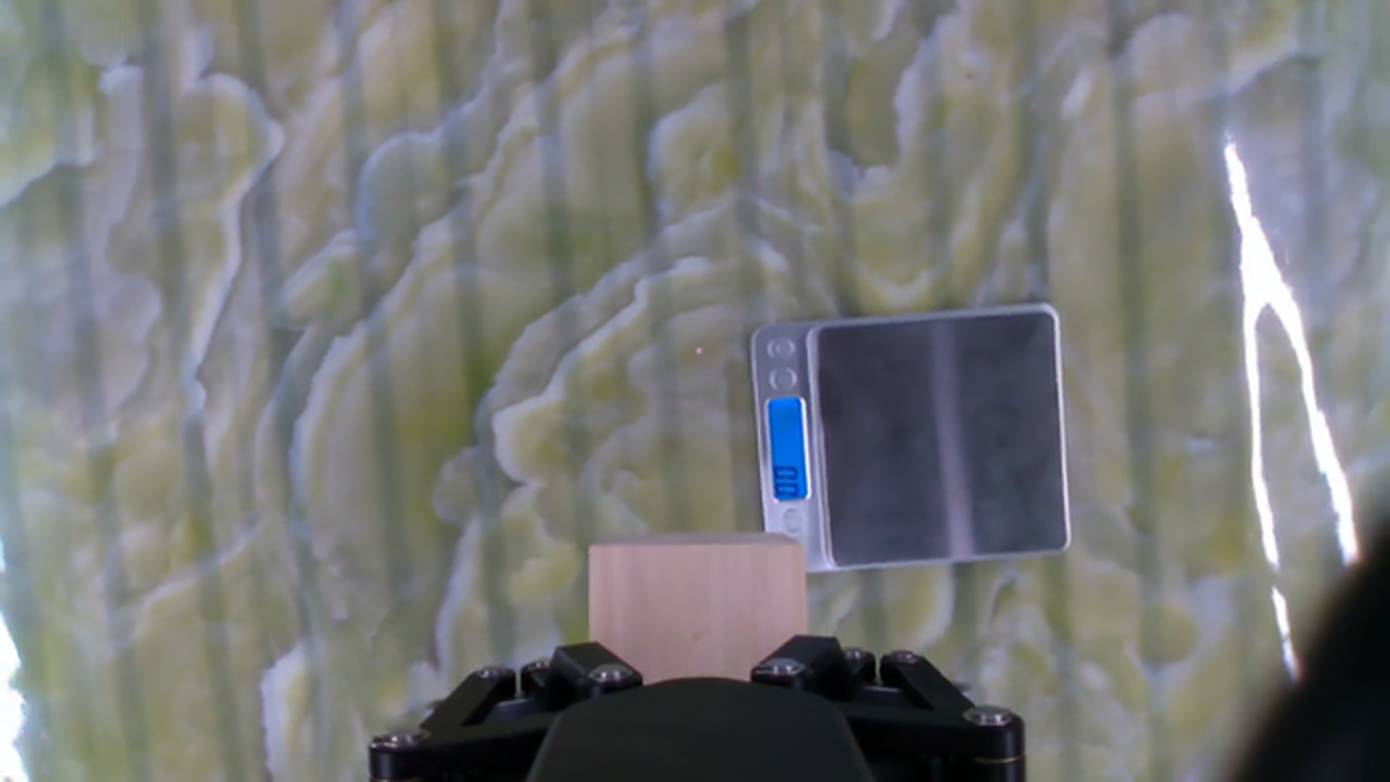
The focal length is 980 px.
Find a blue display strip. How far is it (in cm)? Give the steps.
Position in the image: (785, 409)
Opposite edges: (785, 398), (791, 497)
Apparent span = √((791 - 785)² + (497 - 398)²) = 99 px
Physical span ≈ 4.2 cm
Distance from the camera = focal length × physical span / apparent span = 980 × 4.2 / 99 = 41.6 cm
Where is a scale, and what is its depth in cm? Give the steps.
Position in the image: (908, 402)
Opposite edges: (760, 451), (1063, 427)
Apparent span = √((1063 - 760)² + (451 - 427)²) = 304 px
Physical span ≈ 12.6 cm
Distance from the camera = focal length × physical span / apparent span = 980 × 12.6 / 304 = 40.6 cm
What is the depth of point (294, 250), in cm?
41.3
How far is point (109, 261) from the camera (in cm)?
41.1
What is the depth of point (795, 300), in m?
0.42
